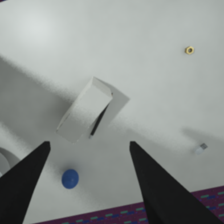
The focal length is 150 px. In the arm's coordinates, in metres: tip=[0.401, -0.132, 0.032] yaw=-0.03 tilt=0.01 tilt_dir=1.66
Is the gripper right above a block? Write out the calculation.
Block: at (84, 110)
Going straight down, the gripper lands at: (93, 105)
Offset right in the picture ≈ -0.015 m
Offset up in the picture ≈ -0.009 m
Picture right, in the arm's axes = (cos(yaw), sin(yaw)) = (cos(-0.03), sin(-0.03)) = (1.000, -0.030)
Picture up, in the arm's axes = (-sin(yaw), cos(yaw)) = (0.030, 1.000)
Move = offset right · picture right + offset up · picture up = -0.015 · (1.000, -0.030) + (-0.009) · (0.030, 1.000) = (-0.015, -0.009) m
Goal = tip + move = (0.401, -0.132) + (-0.015, -0.009) = (0.386, -0.141) m
Distance to move = √((-0.015)² + (-0.009)²) = 0.017 m
Lined up (within 0.02 m)? 0.017 < 0.02, so yes
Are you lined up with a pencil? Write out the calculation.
Pencil: at (97, 122)
Going straight down, the gripper lands at: (93, 105)
Offset right in the picture ≈ 0.008 m
Offset up in the picture ≈ -0.065 m
Picture right, in the arm's axes = (cos(yaw), sin(yaw)) = (cos(-0.03), sin(-0.03)) = (1.000, -0.030)
Picture up, in the arm's axes = (-sin(yaw), cos(yaw)) = (0.030, 1.000)
Move = offset right · picture right + offset up · picture up = 0.008 · (1.000, -0.030) + (-0.065) · (0.030, 1.000) = (0.006, -0.065) m
Goal = tip + move = (0.401, -0.132) + (0.006, -0.065) = (0.407, -0.197) m
Distance to move = √(0.006² + (-0.065)²) = 0.065 m
Lined up (within 0.02 m)? 0.065 ≥ 0.02, so no
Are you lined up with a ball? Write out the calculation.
Ball: at (70, 179)
Going straight down, the gripper lands at: (93, 105)
Offset right in the picture ≈ -0.055 m
Offset up in the picture ≈ -0.197 m
Picture right, in the arm's axes = (cos(yaw), sin(yaw)) = (cos(-0.03), sin(-0.03)) = (1.000, -0.030)
Picture up, in the arm's axes = (-sin(yaw), cos(yaw)) = (0.030, 1.000)
Move = offset right · picture right + offset up · picture up = -0.055 · (1.000, -0.030) + (-0.197) · (0.030, 1.000) = (-0.061, -0.195) m
Goal = tip + move = (0.401, -0.132) + (-0.061, -0.195) = (0.340, -0.327) m
Distance to move = √((-0.061)² + (-0.195)²) = 0.204 m
Lined up (within 0.02 m)? 0.204 ≥ 0.02, so no
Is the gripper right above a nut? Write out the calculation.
Nut: at (190, 51)
Going straight down, the gripper lands at: (93, 105)
Offset right in the picture ≈ 0.187 m
Offset up in the picture ≈ 0.088 m
Picture right, in the arm's axes = (cos(yaw), sin(yaw)) = (cos(-0.03), sin(-0.03)) = (1.000, -0.030)
Picture up, in the arm's axes = (-sin(yaw), cos(yaw)) = (0.030, 1.000)
Move = offset right · picture right + offset up · picture up = 0.187 · (1.000, -0.030) + 0.088 · (0.030, 1.000) = (0.190, 0.082) m
Goal = tip + move = (0.401, -0.132) + (0.190, 0.082) = (0.591, -0.050) m
Distance to move = √(0.190² + 0.082²) = 0.207 m
Lined up (within 0.02 m)? 0.207 ≥ 0.02, so no
